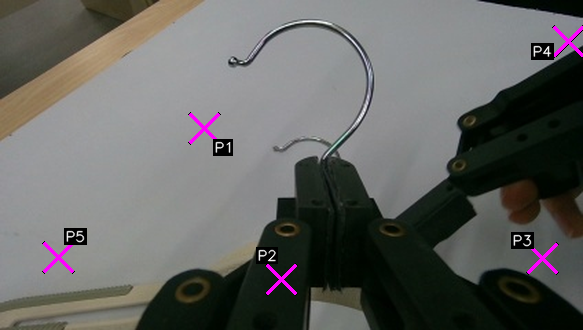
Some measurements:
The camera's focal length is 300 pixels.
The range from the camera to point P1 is 0.251 m.
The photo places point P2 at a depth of 0.057 m.
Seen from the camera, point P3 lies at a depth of 0.175 m.
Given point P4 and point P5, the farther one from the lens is point P4.
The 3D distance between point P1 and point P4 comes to 0.356 m.
